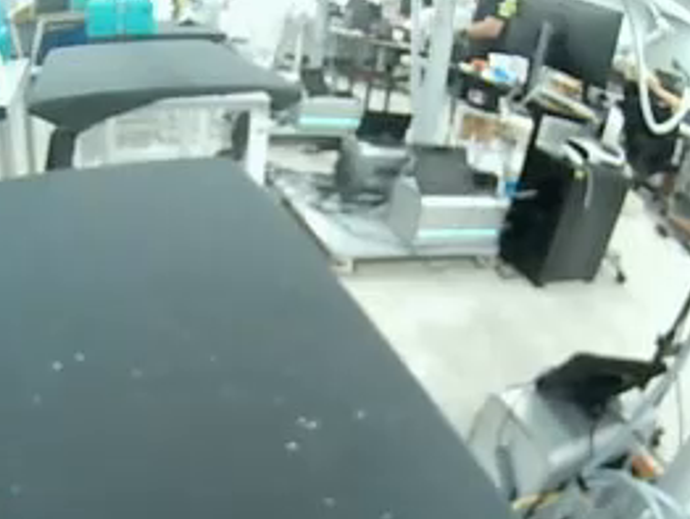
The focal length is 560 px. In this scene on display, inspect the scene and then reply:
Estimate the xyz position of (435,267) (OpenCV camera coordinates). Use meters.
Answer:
(0.366, 0.024, 2.237)

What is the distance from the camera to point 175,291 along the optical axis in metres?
0.49

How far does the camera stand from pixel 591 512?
0.93m

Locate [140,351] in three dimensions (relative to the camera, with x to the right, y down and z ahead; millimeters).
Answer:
(-156, 69, 404)

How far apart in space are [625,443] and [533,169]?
1381mm

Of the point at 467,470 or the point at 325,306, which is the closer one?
the point at 467,470

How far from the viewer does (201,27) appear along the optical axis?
2.87 m

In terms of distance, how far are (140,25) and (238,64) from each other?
47.73 inches

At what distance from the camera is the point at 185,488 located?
0.981 ft

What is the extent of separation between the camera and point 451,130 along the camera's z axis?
261.1 centimetres

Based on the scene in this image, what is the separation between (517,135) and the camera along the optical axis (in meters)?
2.65

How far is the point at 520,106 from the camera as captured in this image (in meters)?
2.25

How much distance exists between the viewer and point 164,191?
69.0 centimetres

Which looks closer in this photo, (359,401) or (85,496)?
(85,496)

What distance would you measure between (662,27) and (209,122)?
13.448 ft

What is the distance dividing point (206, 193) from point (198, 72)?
0.97 meters

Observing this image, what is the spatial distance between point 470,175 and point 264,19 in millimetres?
2752

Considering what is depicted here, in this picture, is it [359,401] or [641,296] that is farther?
[641,296]

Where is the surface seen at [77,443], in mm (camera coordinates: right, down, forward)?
(-170, 114, 312)

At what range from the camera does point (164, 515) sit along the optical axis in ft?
0.92

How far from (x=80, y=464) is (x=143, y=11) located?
275.5cm

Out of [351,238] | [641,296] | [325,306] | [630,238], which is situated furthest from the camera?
[630,238]

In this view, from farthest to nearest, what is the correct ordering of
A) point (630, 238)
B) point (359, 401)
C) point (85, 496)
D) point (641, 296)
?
1. point (630, 238)
2. point (641, 296)
3. point (359, 401)
4. point (85, 496)
